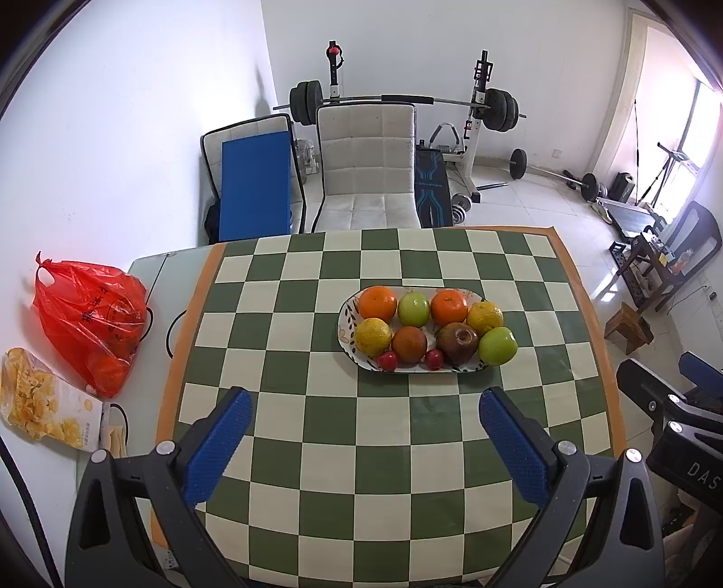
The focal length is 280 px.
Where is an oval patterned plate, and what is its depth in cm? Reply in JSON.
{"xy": [350, 312], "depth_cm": 46.3}
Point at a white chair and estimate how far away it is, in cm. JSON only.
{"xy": [366, 172], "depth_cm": 107.8}
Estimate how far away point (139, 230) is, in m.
0.625
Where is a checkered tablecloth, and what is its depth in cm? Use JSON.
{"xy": [289, 344], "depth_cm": 45.6}
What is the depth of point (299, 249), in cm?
57.2
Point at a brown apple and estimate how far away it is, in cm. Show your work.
Position in the image: (457, 343)
Edge pixels: (442, 353), (474, 331)
Size in pixels = sqrt((474 - 442)^2 + (353 - 331)^2) = 39 px
Physical size ≈ 5.7 cm
Distance from the camera = focal length * physical size / size in pixels = 280 * 5.7 / 39 = 40.9 cm
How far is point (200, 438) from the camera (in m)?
0.068
